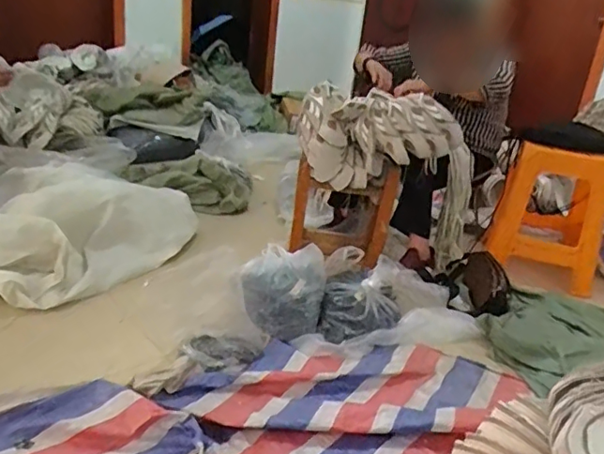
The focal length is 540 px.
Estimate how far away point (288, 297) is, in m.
1.417
